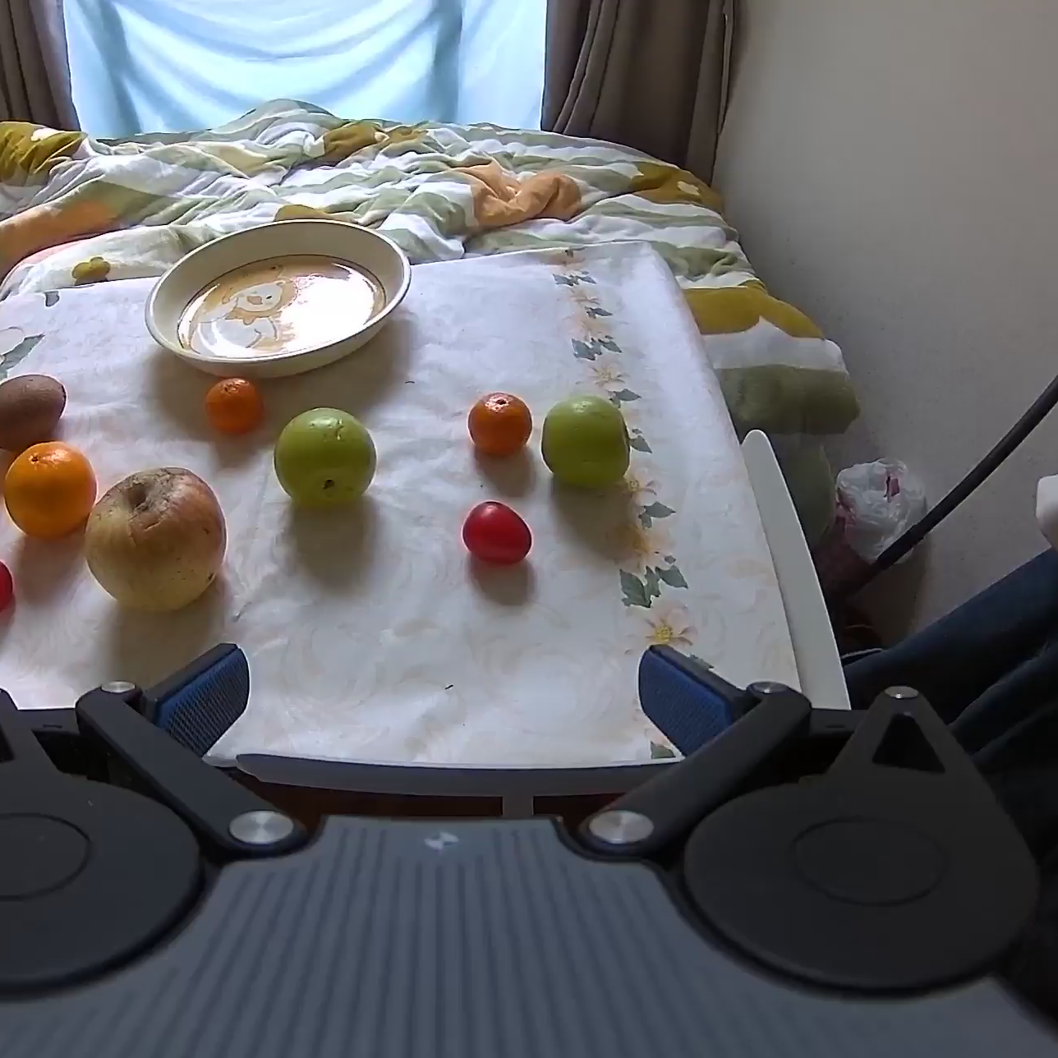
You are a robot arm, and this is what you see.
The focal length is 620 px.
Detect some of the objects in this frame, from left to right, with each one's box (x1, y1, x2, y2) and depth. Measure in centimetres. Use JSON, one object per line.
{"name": "orange fruit", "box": [2, 441, 97, 539], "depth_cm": 28.8}
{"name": "light blue curtain", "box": [64, 0, 545, 137], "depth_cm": 120.3}
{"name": "large yellow-red apple", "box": [85, 467, 226, 611], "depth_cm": 24.9}
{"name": "white round bowl", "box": [145, 219, 410, 378], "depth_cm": 46.0}
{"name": "orange fruit", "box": [205, 378, 264, 435], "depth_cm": 34.9}
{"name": "green apple", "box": [274, 408, 376, 506], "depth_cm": 30.0}
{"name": "red cherry tomato", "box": [462, 501, 532, 565], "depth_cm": 30.1}
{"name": "orange fruit", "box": [468, 393, 532, 456], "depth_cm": 34.2}
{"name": "green apple", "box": [541, 395, 630, 488], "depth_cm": 31.7}
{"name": "brown curtain", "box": [542, 0, 732, 181], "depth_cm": 114.8}
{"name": "white plastic bag", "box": [836, 459, 927, 562], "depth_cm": 67.8}

